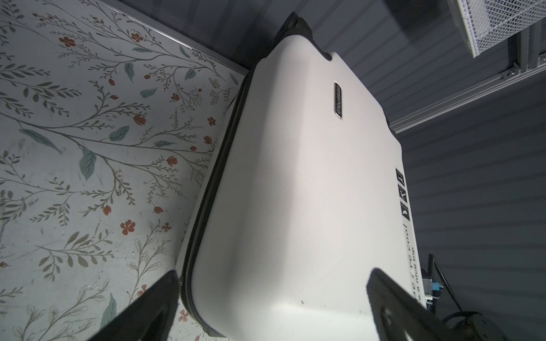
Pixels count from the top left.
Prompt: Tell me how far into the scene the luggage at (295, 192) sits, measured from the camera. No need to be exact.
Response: 0.15 m

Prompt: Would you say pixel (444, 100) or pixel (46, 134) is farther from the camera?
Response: Pixel (444, 100)

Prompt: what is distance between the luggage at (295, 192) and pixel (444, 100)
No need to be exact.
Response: 0.85 m

